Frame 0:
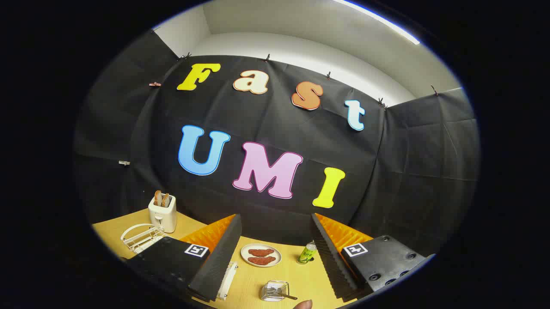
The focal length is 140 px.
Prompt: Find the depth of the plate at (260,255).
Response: 0.515 metres, roughly.

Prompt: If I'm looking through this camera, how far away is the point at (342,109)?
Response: Its depth is about 0.856 metres.

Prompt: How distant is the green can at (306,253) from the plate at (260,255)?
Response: It's about 0.215 metres.

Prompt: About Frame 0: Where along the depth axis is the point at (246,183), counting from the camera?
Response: Its depth is about 0.774 metres.

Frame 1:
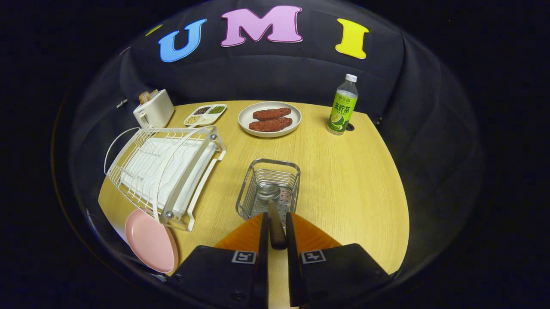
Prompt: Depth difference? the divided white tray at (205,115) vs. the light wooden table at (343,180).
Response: Looks like 0.166 metres.

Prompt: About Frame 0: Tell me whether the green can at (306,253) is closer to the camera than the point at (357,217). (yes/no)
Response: Yes.

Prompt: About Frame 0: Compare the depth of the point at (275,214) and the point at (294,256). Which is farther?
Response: The point at (275,214) is the more distant one.

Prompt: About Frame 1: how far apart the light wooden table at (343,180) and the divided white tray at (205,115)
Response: It's about 0.528 metres.

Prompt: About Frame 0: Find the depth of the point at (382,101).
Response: Roughly 0.910 metres from the viewpoint.

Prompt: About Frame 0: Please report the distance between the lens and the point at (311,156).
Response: Its depth is about 0.824 metres.

